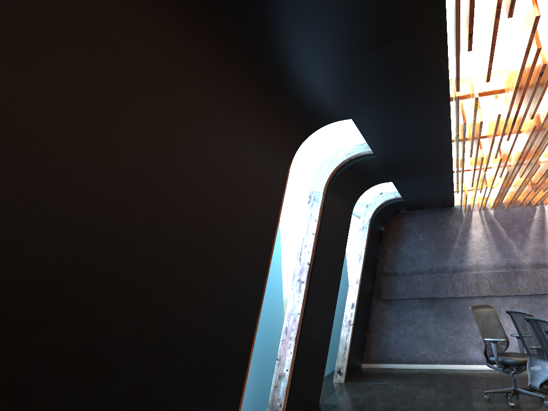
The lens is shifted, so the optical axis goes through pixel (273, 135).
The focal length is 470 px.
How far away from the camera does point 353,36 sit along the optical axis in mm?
2975

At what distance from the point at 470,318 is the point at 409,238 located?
185 cm

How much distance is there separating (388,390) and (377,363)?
2.30m

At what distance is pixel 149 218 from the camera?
259 cm

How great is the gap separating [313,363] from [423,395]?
2037mm

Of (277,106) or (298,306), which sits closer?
(277,106)

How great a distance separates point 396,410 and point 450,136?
3738 millimetres

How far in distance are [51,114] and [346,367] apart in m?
7.78

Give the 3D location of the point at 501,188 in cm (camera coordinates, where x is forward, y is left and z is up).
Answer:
(727, -353, -83)

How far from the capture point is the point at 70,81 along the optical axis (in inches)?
78.5

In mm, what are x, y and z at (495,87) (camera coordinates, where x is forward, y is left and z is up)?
(4024, -1902, 408)

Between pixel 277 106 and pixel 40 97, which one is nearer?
pixel 40 97

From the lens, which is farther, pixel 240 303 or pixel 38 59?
pixel 240 303

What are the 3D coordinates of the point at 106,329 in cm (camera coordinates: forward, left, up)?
(237, 85, -98)

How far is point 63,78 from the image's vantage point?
77.2 inches

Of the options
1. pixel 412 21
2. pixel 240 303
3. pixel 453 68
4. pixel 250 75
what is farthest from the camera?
pixel 240 303

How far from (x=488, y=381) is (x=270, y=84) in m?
7.08

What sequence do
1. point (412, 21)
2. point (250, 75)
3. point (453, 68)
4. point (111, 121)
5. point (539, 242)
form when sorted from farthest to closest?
point (539, 242), point (453, 68), point (250, 75), point (412, 21), point (111, 121)

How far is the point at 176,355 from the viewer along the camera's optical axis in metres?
3.00

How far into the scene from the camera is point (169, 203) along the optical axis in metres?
2.75

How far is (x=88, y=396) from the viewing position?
2.30 meters

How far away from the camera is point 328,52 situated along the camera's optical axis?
3.17 metres

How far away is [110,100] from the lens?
7.29ft
